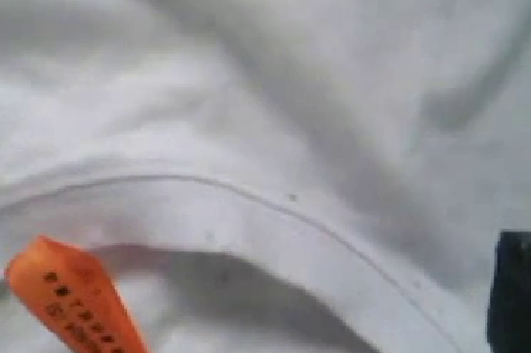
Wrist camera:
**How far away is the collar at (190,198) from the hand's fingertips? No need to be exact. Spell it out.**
Six centimetres.

